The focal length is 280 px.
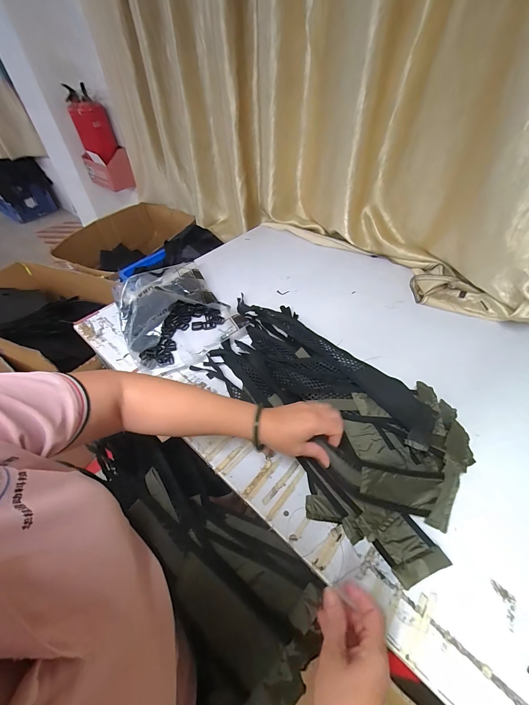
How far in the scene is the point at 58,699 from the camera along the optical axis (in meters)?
0.172

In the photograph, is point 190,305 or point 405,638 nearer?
point 405,638

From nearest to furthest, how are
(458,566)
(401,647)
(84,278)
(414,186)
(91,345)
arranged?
(401,647), (458,566), (91,345), (414,186), (84,278)

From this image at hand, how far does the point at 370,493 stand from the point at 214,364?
15.25 inches

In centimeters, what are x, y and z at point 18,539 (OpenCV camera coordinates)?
(-17.7, 13.5, 20.4)

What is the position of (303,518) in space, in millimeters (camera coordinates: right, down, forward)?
(61, 257, 439)

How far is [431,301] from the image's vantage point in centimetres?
75.1

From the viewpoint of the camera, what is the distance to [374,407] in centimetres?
50.5

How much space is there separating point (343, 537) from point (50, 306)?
1276 mm

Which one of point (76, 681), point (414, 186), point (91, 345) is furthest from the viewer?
point (414, 186)

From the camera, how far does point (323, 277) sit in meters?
0.836

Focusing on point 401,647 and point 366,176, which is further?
point 366,176

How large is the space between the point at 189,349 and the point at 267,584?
0.467 meters

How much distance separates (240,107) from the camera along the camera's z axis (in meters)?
0.975

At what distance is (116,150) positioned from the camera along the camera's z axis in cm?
147.0

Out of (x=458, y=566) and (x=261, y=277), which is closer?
(x=458, y=566)

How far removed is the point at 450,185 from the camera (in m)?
0.700

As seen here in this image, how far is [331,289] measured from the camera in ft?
2.660

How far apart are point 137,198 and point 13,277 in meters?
0.839

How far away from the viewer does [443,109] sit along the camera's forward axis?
25.57 inches

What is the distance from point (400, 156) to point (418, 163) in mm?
67

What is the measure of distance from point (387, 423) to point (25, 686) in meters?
0.489

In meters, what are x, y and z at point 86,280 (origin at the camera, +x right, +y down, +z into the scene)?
(-0.722, -0.291, 1.147)
